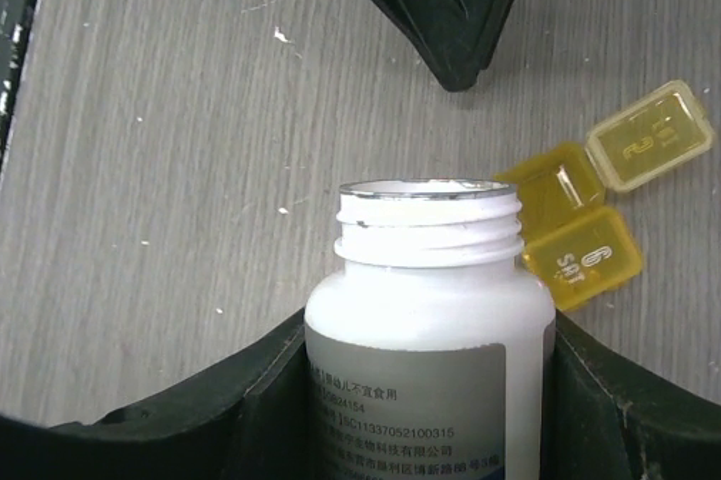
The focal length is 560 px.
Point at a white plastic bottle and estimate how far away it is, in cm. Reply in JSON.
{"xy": [429, 336], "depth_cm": 9.2}
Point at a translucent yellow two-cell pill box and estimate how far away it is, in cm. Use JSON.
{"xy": [582, 251], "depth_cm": 20.8}
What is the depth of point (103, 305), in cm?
23.5
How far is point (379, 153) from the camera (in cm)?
24.0
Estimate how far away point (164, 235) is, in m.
0.238
